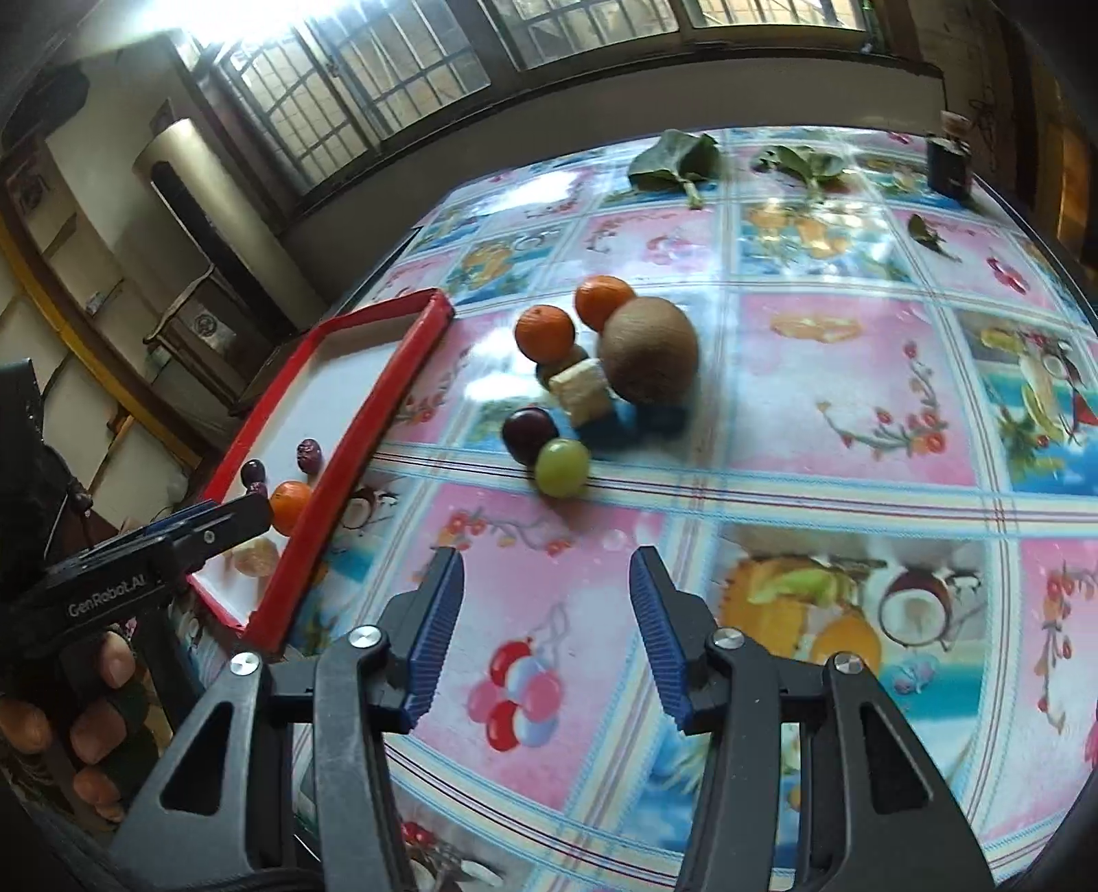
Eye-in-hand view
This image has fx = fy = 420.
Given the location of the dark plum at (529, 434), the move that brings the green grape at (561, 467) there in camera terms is 1.4 centimetres left, 1.5 centimetres up and 1.5 centimetres forward.
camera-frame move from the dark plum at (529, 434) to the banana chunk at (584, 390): 2.5 centimetres right, 2.1 centimetres up and 0.2 centimetres forward
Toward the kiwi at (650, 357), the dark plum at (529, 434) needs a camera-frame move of 5.3 centimetres right, 3.3 centimetres up and 1.7 centimetres back.
